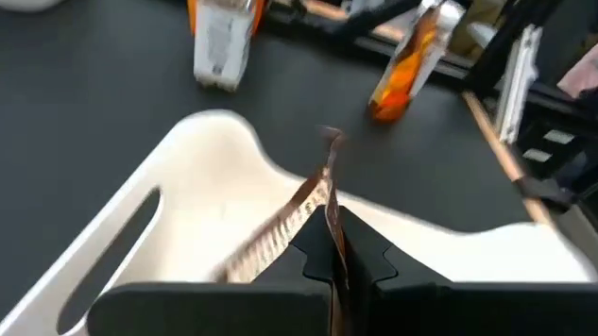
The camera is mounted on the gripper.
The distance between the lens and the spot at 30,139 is 20 cm.
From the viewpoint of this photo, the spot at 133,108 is 25 cm away.
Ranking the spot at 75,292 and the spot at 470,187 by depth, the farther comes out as the spot at 470,187.
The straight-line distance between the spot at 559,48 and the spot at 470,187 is 133 cm.
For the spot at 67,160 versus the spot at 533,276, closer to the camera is the spot at 67,160.
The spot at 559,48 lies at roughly 119 cm from the camera.
